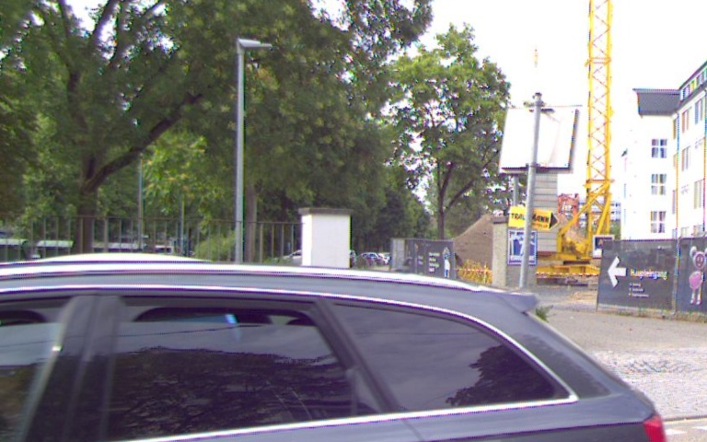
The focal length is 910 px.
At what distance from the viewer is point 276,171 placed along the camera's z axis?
27.1 meters

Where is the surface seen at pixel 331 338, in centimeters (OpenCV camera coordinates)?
(-6, 34, 277)

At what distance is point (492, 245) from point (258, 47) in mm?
6131

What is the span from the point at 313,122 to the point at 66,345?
16.5 m

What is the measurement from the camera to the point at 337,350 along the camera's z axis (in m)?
2.77

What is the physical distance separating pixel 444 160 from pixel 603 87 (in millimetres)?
10001

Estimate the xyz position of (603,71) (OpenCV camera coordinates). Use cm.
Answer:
(1174, -682, 4159)

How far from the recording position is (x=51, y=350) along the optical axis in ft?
8.34

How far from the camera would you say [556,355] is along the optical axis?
3.07m

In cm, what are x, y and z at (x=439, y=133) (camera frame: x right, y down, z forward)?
(410, -390, 4236)

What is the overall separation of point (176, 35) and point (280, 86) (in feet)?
7.09

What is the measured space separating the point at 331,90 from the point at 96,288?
53.0 feet

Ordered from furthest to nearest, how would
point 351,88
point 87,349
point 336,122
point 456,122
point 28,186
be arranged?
point 28,186 → point 456,122 → point 351,88 → point 336,122 → point 87,349

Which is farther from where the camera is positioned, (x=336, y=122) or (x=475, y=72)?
(x=475, y=72)

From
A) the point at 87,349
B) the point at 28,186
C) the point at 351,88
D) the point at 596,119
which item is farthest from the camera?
the point at 28,186

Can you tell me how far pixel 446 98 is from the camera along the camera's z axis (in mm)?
41524

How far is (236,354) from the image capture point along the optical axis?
2.95m

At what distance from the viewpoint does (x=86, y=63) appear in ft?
60.1

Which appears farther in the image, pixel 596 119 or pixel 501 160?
pixel 596 119

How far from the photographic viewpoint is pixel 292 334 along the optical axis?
9.68 feet

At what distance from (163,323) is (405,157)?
40129 mm

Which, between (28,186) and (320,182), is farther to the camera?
(28,186)

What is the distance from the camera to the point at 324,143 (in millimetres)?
18830
